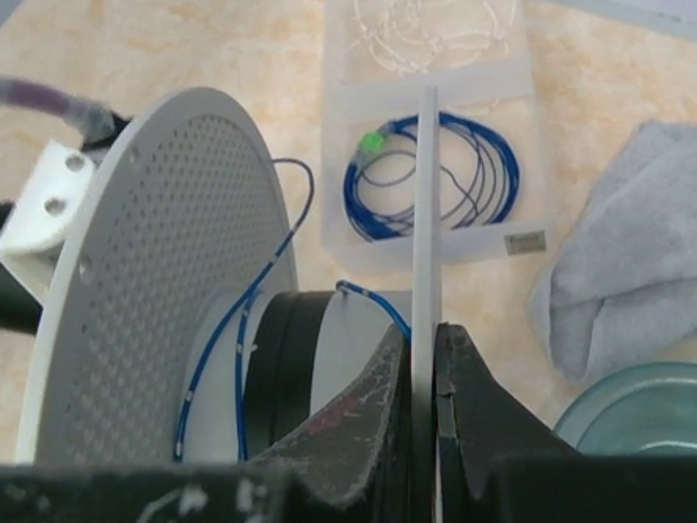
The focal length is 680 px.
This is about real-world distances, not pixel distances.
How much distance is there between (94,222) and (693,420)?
406mm

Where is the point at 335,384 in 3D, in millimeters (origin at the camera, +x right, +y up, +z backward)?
(-3, -31, -174)

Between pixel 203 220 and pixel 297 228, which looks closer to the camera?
pixel 203 220

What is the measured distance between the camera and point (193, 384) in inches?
6.97

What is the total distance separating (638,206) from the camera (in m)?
0.456

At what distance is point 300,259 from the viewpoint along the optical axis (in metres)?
0.576

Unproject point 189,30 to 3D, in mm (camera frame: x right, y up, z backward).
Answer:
(-161, 238, -720)

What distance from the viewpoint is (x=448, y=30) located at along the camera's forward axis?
61.0cm

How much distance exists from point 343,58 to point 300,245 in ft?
0.607

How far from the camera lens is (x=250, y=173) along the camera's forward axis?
209 millimetres

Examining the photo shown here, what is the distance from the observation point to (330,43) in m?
0.637

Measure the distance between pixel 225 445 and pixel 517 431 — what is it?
107mm

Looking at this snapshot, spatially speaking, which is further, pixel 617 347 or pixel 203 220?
pixel 617 347

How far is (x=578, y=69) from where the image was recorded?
1.837ft

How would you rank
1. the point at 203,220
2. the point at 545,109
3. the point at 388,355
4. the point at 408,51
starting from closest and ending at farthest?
the point at 388,355
the point at 203,220
the point at 545,109
the point at 408,51

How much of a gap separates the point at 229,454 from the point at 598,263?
36.1 centimetres

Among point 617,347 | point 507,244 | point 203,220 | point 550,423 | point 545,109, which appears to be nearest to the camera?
point 203,220

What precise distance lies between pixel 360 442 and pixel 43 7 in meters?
0.854

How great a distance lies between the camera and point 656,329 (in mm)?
427

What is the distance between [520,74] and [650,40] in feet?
0.389

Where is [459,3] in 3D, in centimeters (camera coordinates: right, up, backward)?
(10.3, 24.0, -61.7)

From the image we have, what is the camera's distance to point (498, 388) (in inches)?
3.96

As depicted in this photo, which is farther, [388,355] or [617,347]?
[617,347]
